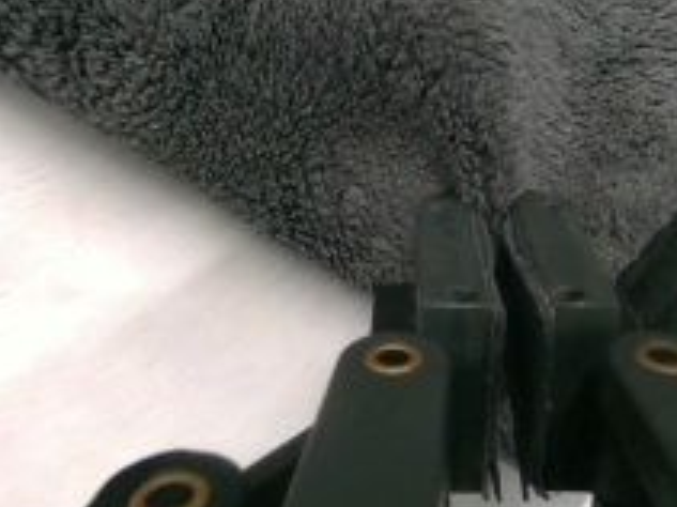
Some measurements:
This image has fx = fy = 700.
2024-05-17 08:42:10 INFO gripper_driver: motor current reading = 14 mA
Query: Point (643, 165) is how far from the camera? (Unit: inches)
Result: The camera is 4.6 inches from point (643, 165).
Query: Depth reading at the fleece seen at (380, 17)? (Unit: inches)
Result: Depth: 4.0 inches.
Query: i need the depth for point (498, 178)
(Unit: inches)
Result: It's 4.1 inches away.
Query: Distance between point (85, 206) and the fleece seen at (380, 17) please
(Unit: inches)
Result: Best guess: 2.3 inches.
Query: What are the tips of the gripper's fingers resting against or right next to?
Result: The fuzzy grey fabric
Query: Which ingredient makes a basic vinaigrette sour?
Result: Vinegar
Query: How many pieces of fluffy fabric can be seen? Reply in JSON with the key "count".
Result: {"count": 1}
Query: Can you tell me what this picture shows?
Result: A close-up of a black robotic gripper with two nearly closed fingers at a fluffy dark grey fabric, which lies on a pale surface.
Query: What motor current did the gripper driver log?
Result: 14 mA
